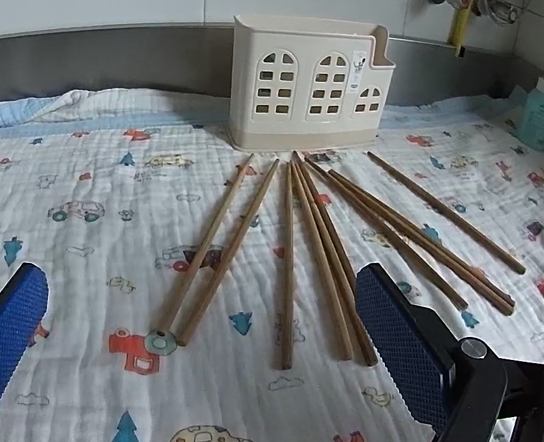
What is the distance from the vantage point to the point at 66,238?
0.280m

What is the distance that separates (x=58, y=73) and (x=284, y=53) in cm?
29.5

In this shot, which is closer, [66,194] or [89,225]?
[89,225]

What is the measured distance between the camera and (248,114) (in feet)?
1.307

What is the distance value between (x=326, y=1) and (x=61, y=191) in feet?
1.433

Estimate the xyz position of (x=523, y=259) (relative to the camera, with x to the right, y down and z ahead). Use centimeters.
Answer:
(26.4, 5.1, 33.6)

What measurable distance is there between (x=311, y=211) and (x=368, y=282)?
0.238 m

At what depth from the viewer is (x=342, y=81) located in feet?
1.304

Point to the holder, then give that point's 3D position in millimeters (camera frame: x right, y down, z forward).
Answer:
[309,93], at (43, -135, 396)

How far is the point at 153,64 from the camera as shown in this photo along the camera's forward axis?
44.7cm

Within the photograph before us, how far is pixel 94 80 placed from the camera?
0.434m

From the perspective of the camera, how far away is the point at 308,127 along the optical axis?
42.4cm

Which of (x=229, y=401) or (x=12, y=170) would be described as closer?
(x=229, y=401)

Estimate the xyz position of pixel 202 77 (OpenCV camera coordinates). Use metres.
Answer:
(-0.090, -0.191, 0.479)

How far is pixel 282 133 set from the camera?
1.383ft

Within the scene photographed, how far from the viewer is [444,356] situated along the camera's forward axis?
0.075 metres

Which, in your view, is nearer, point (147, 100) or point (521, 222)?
point (521, 222)

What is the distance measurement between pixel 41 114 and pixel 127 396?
38.5 centimetres
